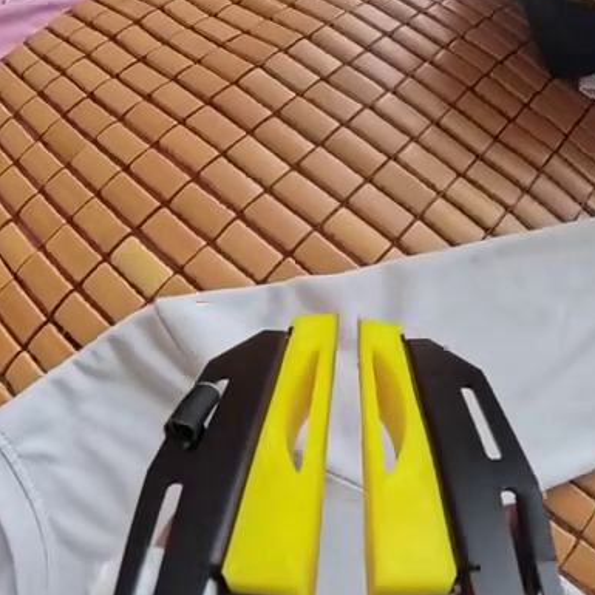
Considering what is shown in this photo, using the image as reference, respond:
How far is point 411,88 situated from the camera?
0.988 ft

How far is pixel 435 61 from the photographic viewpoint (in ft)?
1.024

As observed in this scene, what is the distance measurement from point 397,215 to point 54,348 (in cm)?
22.6

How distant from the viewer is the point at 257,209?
0.268 meters

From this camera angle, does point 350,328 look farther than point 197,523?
Yes

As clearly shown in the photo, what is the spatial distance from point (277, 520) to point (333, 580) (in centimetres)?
16.8

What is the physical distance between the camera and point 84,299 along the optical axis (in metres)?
0.250

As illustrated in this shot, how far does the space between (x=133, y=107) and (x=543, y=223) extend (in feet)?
0.995

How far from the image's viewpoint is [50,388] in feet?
0.747

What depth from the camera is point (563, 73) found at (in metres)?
0.310

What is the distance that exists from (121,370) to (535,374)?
0.243 m

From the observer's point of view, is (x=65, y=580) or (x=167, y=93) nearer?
(x=65, y=580)

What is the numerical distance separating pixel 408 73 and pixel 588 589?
15.19 inches

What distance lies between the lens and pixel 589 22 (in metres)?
0.261

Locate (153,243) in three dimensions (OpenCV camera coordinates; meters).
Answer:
(-0.089, -0.033, 0.261)

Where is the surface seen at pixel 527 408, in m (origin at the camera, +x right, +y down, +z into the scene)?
(0.136, 0.066, 0.229)

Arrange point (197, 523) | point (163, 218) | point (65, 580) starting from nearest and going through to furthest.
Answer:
point (197, 523) → point (65, 580) → point (163, 218)

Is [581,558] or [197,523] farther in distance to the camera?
[581,558]

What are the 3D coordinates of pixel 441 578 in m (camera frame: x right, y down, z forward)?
(0.021, 0.044, 0.056)

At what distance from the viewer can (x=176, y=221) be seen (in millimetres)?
265

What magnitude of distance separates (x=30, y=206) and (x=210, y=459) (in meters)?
0.270

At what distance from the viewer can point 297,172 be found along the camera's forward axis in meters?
0.278

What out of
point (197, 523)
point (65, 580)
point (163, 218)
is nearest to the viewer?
point (197, 523)
